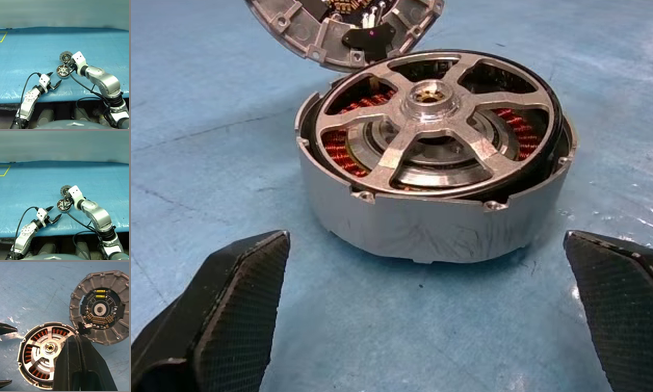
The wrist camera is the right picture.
- In this picture, how far from the camera is the motor housing at (423, 218)?
- 0.109 m.
- Out of the spoked rotor at (431, 123) and point (602, 170), which is closer in?
- The spoked rotor at (431, 123).
- Say whether point (536, 128) sits closer to the lens than point (368, 1) does. (yes/no)
- Yes.
- Is point (488, 37) at a shallower depth than point (198, 168)? (yes/no)
- No.
- Which is the more distant of point (244, 131) and point (428, 74)?
- Point (244, 131).
